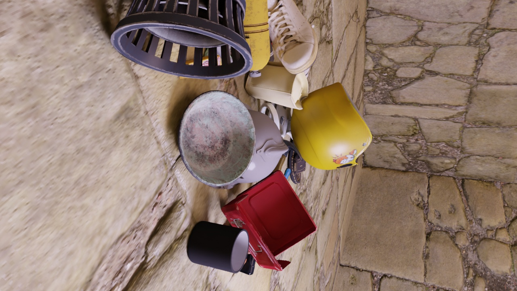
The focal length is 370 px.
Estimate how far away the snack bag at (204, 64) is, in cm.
61.0
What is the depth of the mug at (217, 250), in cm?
69.4
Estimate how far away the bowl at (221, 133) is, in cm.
62.3
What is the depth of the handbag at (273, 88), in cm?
84.0
